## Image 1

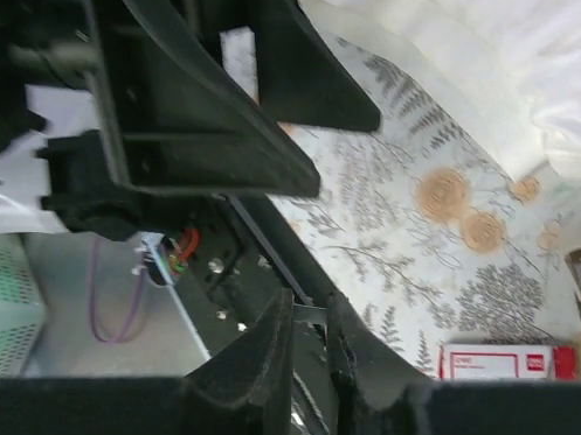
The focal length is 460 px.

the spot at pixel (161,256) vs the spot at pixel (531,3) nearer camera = the spot at pixel (531,3)
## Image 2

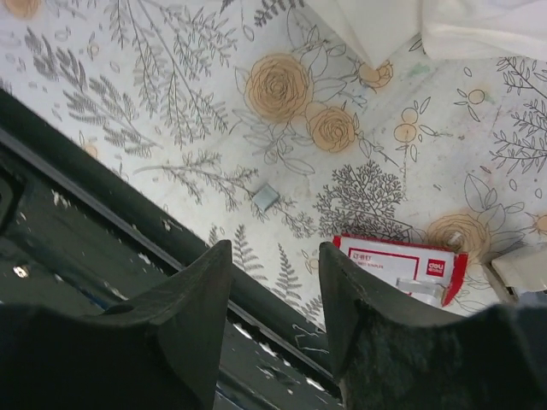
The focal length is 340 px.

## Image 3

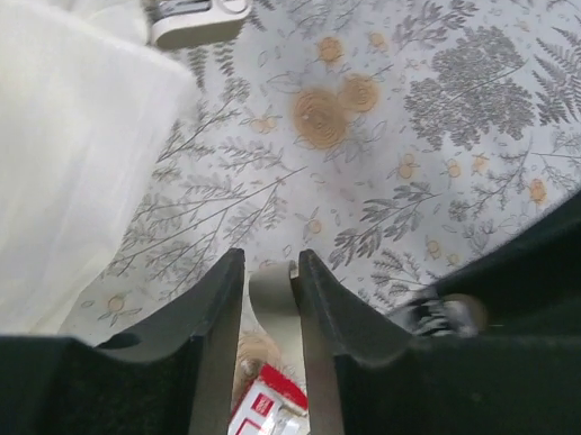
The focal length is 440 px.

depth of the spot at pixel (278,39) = 30cm
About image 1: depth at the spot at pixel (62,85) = 25cm
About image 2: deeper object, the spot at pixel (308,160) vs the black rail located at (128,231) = the black rail located at (128,231)
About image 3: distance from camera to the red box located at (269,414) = 25cm
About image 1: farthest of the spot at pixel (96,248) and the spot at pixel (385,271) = the spot at pixel (96,248)
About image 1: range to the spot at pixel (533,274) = 28cm
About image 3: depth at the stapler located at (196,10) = 26cm
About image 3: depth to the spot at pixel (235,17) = 26cm
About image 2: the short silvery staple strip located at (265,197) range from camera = 22cm
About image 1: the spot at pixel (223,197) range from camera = 48cm
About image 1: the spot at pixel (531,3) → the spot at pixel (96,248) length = 58cm
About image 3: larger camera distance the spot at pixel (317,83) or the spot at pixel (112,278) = the spot at pixel (317,83)
